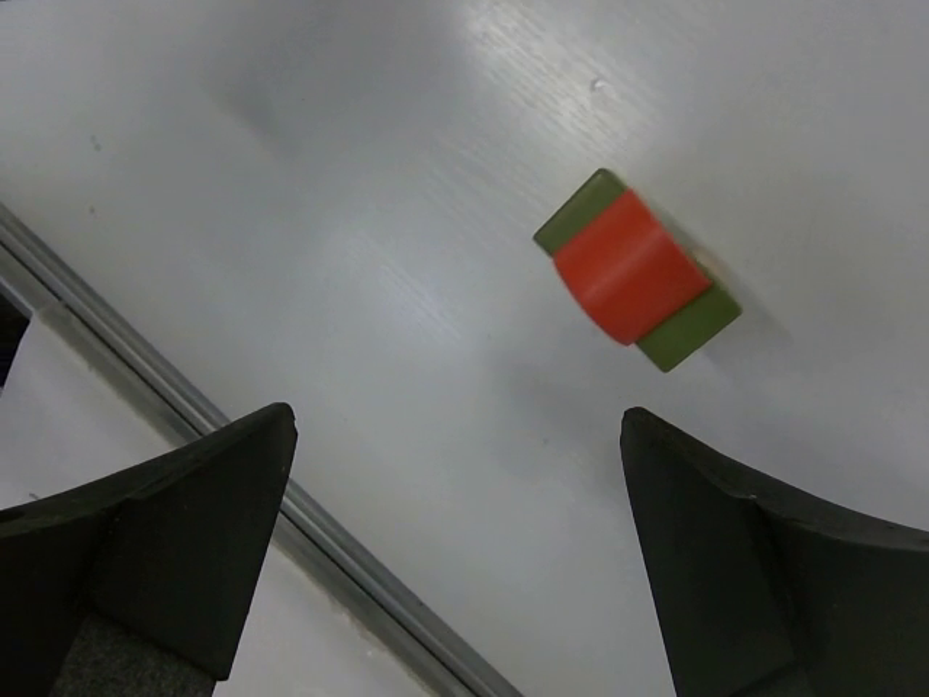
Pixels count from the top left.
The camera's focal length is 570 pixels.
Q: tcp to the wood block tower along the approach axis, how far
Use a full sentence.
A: The wood block tower lies ahead of the gripper tips, along the gripper axis, by 1.3 inches.
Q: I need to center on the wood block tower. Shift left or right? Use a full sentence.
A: To line up with the wood block tower, the gripper must shift right.
